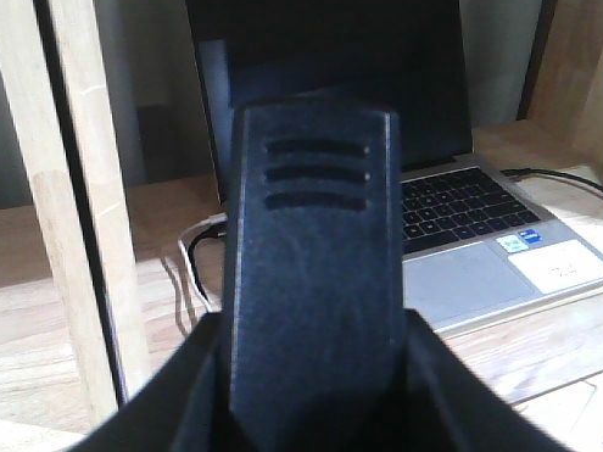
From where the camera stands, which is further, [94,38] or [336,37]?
[336,37]

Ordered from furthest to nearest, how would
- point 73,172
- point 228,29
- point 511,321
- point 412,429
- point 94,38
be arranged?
1. point 228,29
2. point 511,321
3. point 73,172
4. point 94,38
5. point 412,429

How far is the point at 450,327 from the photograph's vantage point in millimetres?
486

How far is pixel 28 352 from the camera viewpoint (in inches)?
18.07

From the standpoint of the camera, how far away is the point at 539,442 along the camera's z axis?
0.07m

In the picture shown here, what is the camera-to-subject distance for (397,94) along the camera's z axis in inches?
25.94

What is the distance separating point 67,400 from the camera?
424mm

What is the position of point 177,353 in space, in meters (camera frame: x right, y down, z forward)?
(-0.020, 0.020, 0.096)

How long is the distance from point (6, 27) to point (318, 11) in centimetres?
41.3

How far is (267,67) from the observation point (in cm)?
59.9

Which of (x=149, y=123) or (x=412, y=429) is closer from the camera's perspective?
(x=412, y=429)

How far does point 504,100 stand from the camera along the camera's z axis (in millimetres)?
912

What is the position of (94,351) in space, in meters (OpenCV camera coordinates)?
(-0.123, 0.075, 0.364)

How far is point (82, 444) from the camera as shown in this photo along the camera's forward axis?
0.07m

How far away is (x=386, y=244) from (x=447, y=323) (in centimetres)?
41.1

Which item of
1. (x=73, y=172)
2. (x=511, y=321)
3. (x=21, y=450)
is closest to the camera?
(x=73, y=172)

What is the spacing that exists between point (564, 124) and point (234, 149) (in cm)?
75.8

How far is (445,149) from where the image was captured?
693 millimetres

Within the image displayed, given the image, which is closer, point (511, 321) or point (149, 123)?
point (511, 321)

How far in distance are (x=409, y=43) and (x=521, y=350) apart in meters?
0.34

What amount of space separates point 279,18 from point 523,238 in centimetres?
32.4

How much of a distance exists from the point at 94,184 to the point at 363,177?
0.784 feet

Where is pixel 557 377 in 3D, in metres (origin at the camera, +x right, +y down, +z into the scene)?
(0.262, 0.155, 0.622)
